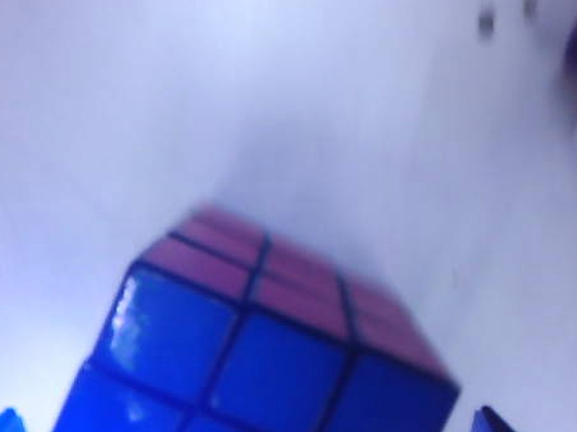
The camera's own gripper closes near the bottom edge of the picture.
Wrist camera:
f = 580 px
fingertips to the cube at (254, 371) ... 0.01 metres.
